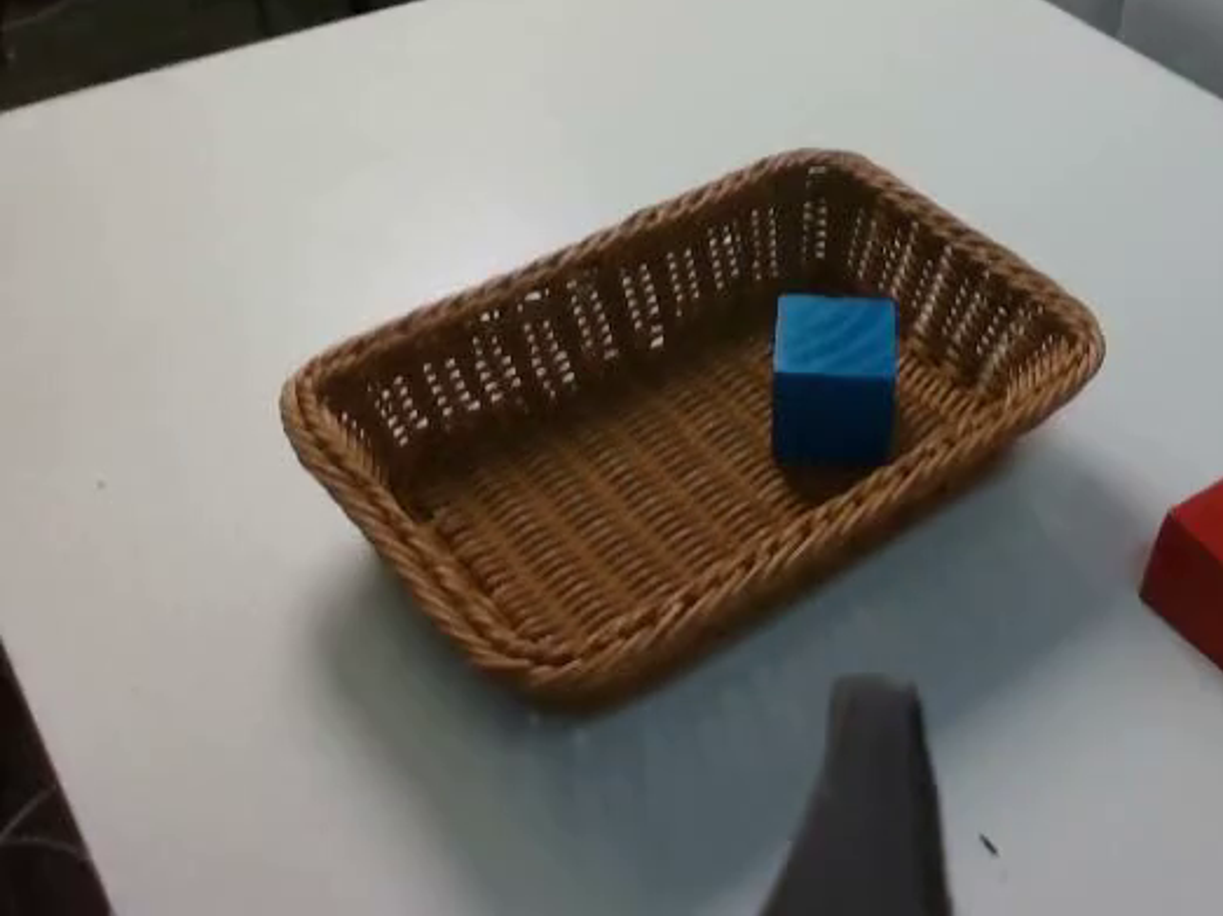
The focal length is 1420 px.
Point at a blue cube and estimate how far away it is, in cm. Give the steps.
Position in the image: (835, 378)
Edges: (835, 296), (835, 467)
Size in the image = 467 - 296 = 171 px
Real size ≈ 7.3 cm
Depth = focal length * real size / size in the image = 1420 * 7.3 / 171 = 60.6 cm
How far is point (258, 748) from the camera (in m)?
0.51
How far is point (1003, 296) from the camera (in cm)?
62.2
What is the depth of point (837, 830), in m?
0.09
